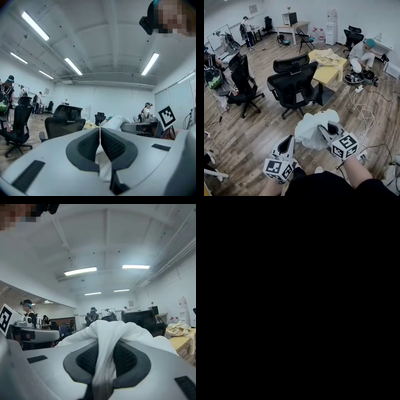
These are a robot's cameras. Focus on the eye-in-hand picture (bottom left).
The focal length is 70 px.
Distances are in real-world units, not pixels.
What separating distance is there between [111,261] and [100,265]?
2.009ft

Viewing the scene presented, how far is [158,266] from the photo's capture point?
2362 millimetres

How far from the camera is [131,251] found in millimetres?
2354

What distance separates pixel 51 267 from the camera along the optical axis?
2899 mm

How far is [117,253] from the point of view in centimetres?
253.7

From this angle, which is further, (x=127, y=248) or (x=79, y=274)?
(x=79, y=274)

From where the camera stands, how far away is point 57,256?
241.8 centimetres

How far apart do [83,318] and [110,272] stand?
4.398 meters

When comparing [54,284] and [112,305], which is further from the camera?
[112,305]

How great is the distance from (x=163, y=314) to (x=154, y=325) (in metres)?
3.354

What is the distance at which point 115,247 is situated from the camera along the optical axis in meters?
2.264

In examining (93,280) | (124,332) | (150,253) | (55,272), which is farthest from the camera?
(93,280)

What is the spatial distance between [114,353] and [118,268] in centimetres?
409.5

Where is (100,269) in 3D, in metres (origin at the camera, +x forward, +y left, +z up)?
(3.584, -0.125, 1.828)

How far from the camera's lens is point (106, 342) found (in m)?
0.091

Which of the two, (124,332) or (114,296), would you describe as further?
(114,296)

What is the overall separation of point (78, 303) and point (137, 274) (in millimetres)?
5351

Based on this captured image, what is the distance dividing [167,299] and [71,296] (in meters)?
6.599

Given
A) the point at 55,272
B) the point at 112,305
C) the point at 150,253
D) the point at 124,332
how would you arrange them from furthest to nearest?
the point at 112,305 → the point at 55,272 → the point at 150,253 → the point at 124,332

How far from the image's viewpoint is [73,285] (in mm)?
4802

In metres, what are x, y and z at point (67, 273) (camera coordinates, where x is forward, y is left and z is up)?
(2.512, 1.237, 1.129)

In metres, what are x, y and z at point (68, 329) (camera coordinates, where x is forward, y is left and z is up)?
(4.510, 2.205, -1.922)

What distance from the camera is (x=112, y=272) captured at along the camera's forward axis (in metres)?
3.784
